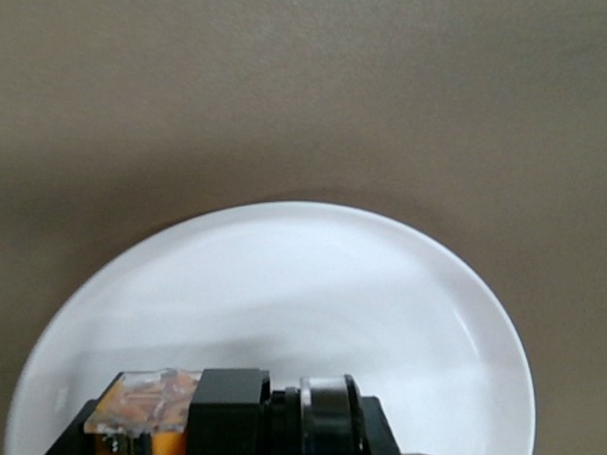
Operator: depth of the plate at (375, 302)
(in cm) Number only.
Robot: 19.9
Operator: For this photo, is the orange switch at (208, 450) or pixel (165, 329) closer to the camera?
Robot: orange switch at (208, 450)
Operator: Is pixel (278, 117) more distant from the camera than 38 centimeters?
Robot: no
Operator: What's the z-distance of pixel (111, 138) from the camera in cm? Number only.
Robot: 17.6
Operator: So how far away from us is pixel (252, 223) in this picture in cm? Number only.
Robot: 18.2
